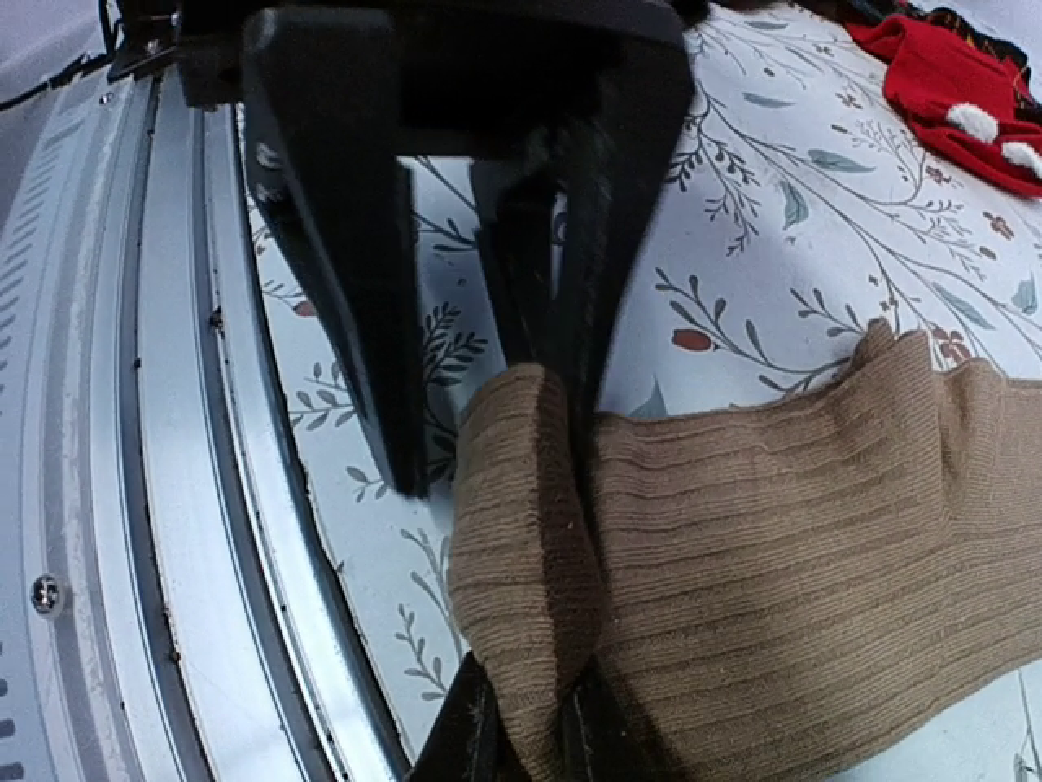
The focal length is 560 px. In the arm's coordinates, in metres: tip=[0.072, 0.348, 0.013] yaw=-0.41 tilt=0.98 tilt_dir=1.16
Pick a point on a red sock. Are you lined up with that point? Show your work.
Red sock: pixel (953, 82)
Going straight down, the gripper lands at: (531, 673)
Offset right in the picture ~ 0.231 m
Offset up in the picture ~ 0.236 m
Picture right, in the arm's axes = (cos(yaw), sin(yaw)) = (cos(-0.41), sin(-0.41)) = (0.917, -0.399)
Picture up, in the arm's axes = (-sin(yaw), cos(yaw)) = (0.399, 0.917)
Move = offset right * picture right + offset up * picture up = 0.231 * (0.917, -0.399) + 0.236 * (0.399, 0.917) = (0.306, 0.124) m
Goal = tip + move = (0.072, 0.348) + (0.306, 0.124) = (0.378, 0.472) m
Length of the move = sqrt(0.306**2 + 0.124**2) = 0.330 m
Lined up (within 0.02 m)? 0.330 >= 0.02, so no
